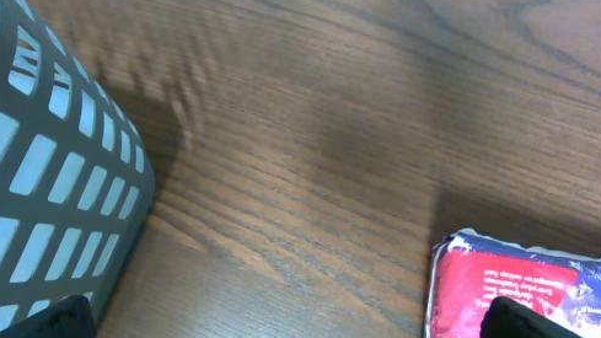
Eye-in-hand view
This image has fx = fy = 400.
A straight line from the surface at (x=225, y=172) to the surface at (x=491, y=188) would be 7.5 in long.
Between the surface at (x=407, y=232) and the surface at (x=449, y=328), the lens is nearest to the surface at (x=449, y=328).
The Euclidean distance from the surface at (x=407, y=232) to the surface at (x=439, y=62) measures 5.3 in.
The surface at (x=505, y=102) lies at a distance from the surface at (x=449, y=328) of about 6.8 in.
The camera is separated from the surface at (x=491, y=188) by 11.0 in.
The depth of the surface at (x=439, y=62) is 12.2 in.
